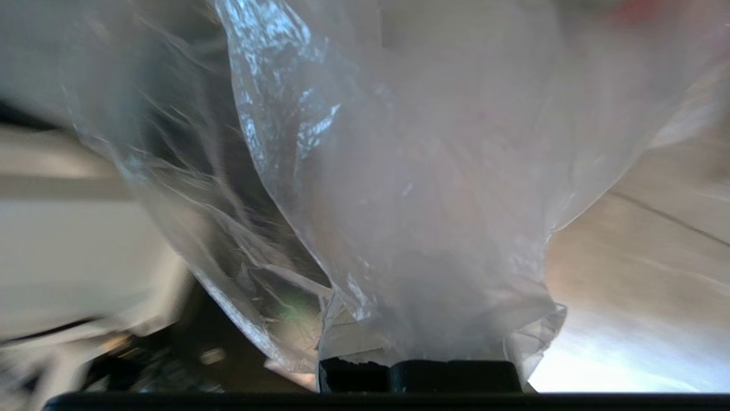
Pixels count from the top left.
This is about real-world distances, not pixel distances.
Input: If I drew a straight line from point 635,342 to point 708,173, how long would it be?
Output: about 0.338 metres
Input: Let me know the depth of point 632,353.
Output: about 0.686 metres
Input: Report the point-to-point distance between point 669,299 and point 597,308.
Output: about 0.108 metres
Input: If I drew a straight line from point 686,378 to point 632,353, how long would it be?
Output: about 0.096 metres
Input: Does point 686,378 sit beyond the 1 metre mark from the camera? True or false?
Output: false
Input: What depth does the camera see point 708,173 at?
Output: about 0.519 metres
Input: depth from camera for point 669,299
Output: about 0.617 metres
